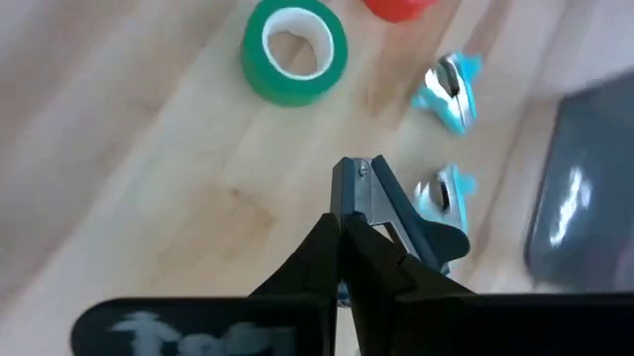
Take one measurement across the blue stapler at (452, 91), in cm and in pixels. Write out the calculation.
Physical size ≈ 4.7 cm
Edge pixels: (440, 116), (471, 57)
Size in the image = √((471 − 440)² + (116 − 57)²) = 67 px
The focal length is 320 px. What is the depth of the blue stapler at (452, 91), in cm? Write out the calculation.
Distance = focal length × physical size ÷ size in the image = 320 × 4.7 ÷ 67 = 22.4 cm
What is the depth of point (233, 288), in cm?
18.9
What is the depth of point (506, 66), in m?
0.272
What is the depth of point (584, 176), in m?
0.260
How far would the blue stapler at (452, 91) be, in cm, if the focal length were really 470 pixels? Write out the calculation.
Distance = focal length × physical size ÷ size in the image = 470 × 4.7 ÷ 67 = 33.0 cm
